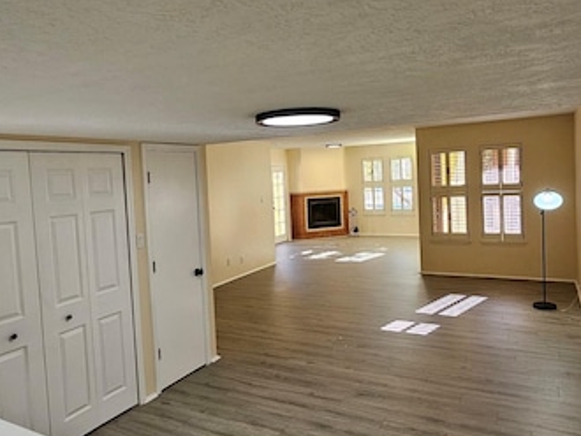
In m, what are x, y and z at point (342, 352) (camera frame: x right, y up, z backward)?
(0.46, -1.22, -4.67)

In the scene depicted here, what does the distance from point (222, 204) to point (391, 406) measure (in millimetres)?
5136

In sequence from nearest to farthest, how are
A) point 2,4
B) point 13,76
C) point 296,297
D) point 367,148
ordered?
point 2,4, point 13,76, point 296,297, point 367,148

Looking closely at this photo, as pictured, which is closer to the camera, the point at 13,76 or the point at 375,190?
the point at 13,76

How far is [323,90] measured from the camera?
6.15 feet

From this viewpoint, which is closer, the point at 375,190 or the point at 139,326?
the point at 139,326

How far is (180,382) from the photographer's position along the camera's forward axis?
4143mm

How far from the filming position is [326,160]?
40.9ft

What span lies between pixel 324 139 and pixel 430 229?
2430 millimetres

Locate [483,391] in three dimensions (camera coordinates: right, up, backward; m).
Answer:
(1.38, -1.25, -3.74)

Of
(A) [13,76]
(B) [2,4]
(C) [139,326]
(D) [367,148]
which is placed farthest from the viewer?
(D) [367,148]

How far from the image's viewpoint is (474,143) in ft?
24.0

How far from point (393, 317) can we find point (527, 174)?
2.98m

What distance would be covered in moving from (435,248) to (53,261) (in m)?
5.92

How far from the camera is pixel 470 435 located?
124 inches

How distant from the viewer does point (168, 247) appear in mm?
4104

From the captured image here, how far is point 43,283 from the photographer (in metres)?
3.08

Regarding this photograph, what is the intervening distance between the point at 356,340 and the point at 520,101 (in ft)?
9.78

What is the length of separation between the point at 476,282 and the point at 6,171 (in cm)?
619

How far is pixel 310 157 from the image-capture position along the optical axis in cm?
1231

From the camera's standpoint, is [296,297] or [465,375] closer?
[465,375]

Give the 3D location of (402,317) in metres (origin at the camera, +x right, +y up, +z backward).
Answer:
(1.22, -1.09, -5.67)

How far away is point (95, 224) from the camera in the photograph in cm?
344
